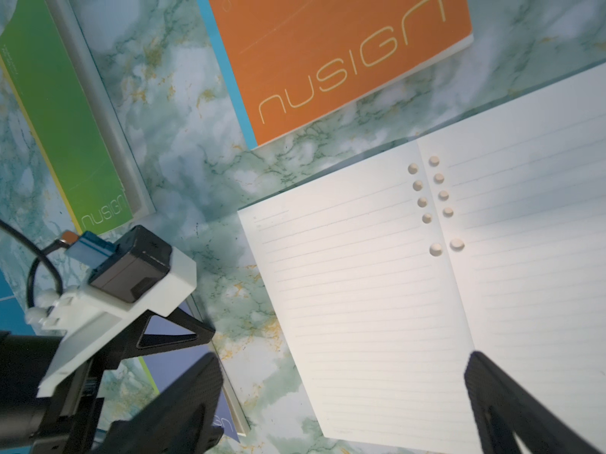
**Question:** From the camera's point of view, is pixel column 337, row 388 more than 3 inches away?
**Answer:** yes

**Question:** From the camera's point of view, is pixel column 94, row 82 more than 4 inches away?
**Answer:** yes

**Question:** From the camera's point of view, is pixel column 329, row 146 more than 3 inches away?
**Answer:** yes

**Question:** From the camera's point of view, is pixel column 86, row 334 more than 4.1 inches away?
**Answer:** yes

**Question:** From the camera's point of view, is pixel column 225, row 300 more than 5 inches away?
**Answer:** yes

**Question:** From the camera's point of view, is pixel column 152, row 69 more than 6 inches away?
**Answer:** yes

